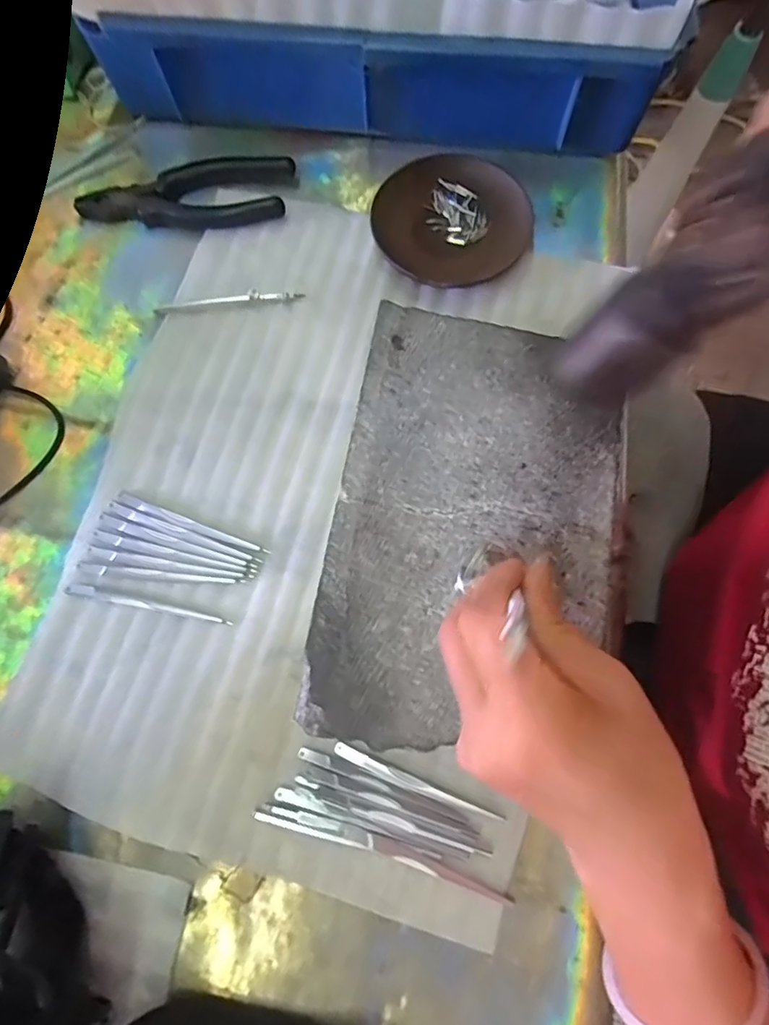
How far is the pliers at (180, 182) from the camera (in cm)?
40.1
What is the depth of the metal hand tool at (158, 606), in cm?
33.4
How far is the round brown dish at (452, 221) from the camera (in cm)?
38.9
